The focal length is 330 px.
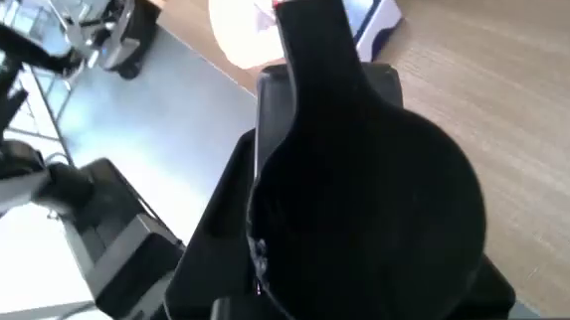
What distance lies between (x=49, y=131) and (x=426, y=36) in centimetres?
303.2

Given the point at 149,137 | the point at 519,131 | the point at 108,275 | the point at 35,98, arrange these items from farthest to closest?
the point at 35,98 > the point at 149,137 > the point at 108,275 > the point at 519,131

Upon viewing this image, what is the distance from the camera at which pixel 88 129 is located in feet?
8.01

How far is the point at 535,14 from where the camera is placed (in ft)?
1.26

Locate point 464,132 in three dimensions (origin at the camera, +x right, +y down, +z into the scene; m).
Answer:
(0.219, -0.033, 0.394)

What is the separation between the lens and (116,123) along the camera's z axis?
2238 millimetres

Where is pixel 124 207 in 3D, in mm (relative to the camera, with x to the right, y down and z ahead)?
(-273, 81, 552)

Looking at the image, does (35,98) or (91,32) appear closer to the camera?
(91,32)

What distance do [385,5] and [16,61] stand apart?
300.5 centimetres

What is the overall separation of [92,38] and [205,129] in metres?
1.04

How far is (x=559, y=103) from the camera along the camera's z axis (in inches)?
13.75

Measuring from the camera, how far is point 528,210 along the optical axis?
1.119 ft

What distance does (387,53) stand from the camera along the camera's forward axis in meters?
0.48

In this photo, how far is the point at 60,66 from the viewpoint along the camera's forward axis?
2590 mm

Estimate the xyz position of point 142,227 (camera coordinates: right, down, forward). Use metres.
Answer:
(-0.223, 0.105, 0.507)

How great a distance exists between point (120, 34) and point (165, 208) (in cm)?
116.3

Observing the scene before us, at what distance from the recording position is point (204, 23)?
76.2 centimetres

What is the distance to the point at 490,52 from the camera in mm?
400

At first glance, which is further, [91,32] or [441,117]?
[91,32]

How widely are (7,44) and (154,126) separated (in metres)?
1.41

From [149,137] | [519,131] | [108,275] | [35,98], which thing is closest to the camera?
[519,131]

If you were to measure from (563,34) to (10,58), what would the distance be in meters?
3.19
